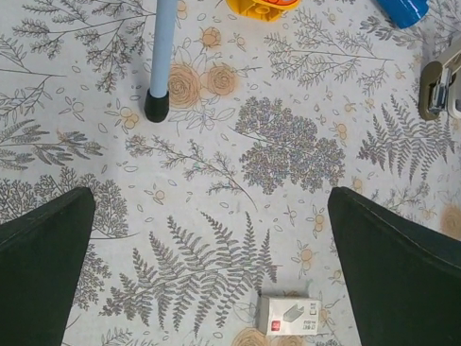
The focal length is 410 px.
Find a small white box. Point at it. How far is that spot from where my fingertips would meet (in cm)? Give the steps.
Where the fingertips would meet: pixel (213, 190), depth ~ 14.9 cm
Small white box: pixel (288, 314), depth ~ 35.4 cm
Forward = object depth - fingertip depth = 35.4 - 14.9 = 20.5 cm
Right of the fingertips ~ 6.3 cm
Down from the fingertips ~ 13.4 cm
Straight-line distance = sqrt(forward**2 + right**2 + down**2) = sqrt(20.5**2 + 6.3**2 + 13.4**2) = 25.3 cm
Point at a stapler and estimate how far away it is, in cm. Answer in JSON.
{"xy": [460, 77], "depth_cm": 47.4}
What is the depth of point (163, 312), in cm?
32.4
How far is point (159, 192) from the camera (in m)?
0.332
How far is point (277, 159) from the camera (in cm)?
38.2
